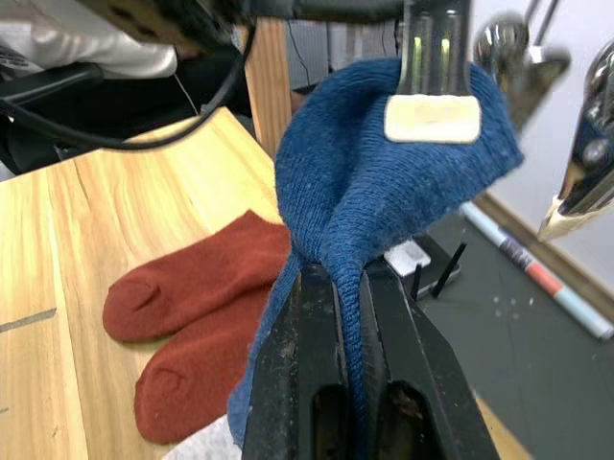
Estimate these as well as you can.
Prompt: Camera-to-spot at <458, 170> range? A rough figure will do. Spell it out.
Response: Nine centimetres.

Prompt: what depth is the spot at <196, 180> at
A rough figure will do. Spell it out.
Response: Forty-four centimetres.

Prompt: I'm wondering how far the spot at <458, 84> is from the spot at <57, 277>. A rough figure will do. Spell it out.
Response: Thirty-nine centimetres.

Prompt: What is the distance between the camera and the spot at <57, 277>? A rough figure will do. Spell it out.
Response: Thirty-six centimetres.

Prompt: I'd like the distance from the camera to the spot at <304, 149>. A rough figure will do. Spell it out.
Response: Ten centimetres.

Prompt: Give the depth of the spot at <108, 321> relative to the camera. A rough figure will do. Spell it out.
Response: Thirty centimetres.

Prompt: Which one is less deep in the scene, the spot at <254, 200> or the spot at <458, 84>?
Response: The spot at <458, 84>.

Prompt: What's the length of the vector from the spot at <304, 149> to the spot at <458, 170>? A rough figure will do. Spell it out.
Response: Four centimetres.

